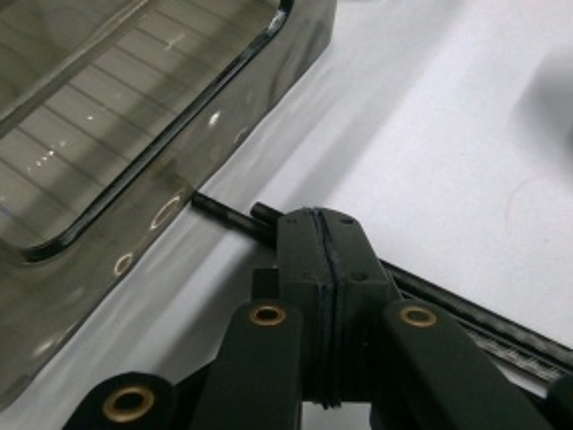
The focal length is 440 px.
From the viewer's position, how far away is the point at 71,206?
11.9 cm

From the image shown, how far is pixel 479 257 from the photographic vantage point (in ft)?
0.39

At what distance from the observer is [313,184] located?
127 millimetres

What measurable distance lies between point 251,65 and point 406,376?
7.9 cm

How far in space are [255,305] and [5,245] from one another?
42 millimetres

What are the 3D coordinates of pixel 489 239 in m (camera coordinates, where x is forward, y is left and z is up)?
(0.121, -0.056, -0.007)

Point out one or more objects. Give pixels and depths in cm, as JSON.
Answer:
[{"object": "bin wall", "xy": [51, 128], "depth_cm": 13.0}, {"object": "chopsticks", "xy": [226, 210], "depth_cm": 12.0}]

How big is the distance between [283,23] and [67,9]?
0.09 metres

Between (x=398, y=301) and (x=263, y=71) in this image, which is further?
(x=263, y=71)

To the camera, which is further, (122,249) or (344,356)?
(122,249)

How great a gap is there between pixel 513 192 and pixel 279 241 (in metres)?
0.08

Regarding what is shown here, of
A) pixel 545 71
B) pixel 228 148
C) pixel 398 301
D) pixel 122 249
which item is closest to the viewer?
pixel 398 301

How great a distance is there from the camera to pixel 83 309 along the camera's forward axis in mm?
102

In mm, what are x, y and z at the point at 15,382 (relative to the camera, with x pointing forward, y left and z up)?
(94, 60, -37)

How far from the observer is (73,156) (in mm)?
126

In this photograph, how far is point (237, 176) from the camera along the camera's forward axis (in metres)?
0.13

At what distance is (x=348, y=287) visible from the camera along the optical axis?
0.244 ft

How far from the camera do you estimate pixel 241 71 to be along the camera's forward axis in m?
0.10
